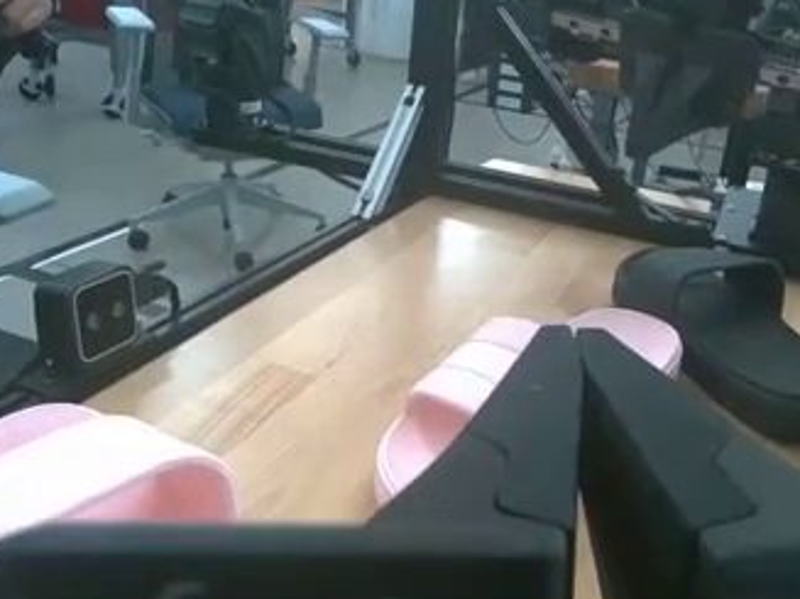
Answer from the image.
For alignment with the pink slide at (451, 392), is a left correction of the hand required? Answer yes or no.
yes
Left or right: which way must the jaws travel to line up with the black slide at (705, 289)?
right
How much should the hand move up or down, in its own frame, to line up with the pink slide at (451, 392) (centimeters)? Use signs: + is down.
13.4
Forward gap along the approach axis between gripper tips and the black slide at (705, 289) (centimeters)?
40.0
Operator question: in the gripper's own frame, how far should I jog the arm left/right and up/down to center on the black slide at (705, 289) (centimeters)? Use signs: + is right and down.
13.5, 15.4
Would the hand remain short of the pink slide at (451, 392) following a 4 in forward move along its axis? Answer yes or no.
yes
